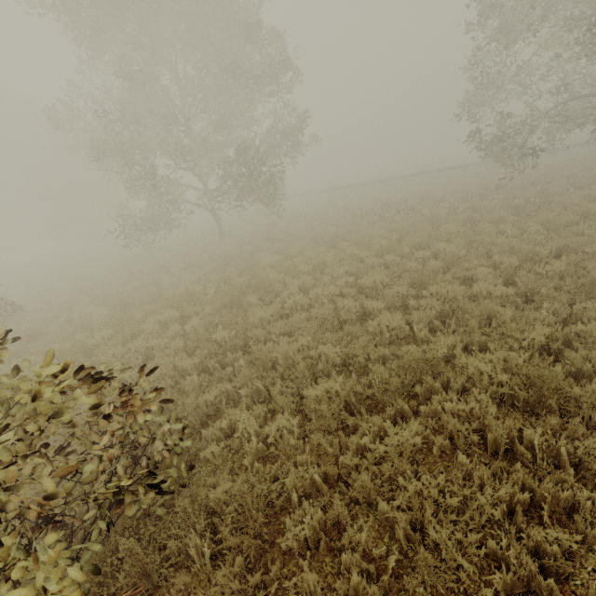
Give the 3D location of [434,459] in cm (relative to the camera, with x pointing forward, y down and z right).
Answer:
(391, 212, 179)

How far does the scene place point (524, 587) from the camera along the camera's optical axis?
263 centimetres

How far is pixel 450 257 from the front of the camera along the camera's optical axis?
8.97m

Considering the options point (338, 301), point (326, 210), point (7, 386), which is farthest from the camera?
point (326, 210)

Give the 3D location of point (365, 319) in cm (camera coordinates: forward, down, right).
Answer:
(756, 56, 171)

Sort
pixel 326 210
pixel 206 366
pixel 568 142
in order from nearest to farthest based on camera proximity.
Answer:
pixel 206 366 → pixel 326 210 → pixel 568 142

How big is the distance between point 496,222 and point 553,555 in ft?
38.1

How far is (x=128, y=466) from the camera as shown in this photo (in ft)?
10.1

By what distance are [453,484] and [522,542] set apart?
2.39 ft

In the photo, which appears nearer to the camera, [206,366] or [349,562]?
[349,562]

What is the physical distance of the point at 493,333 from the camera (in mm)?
5344

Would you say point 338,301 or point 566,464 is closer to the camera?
point 566,464

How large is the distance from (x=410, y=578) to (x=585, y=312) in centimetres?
558

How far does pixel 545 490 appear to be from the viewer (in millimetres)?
3082

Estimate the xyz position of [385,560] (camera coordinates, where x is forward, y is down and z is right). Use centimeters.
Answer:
(306, 269, 89)

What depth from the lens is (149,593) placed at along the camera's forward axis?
320 cm

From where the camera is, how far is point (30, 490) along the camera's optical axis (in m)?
4.02

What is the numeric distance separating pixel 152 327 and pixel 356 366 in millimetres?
5885

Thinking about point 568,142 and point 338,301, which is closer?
point 338,301

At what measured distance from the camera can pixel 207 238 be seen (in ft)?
69.2
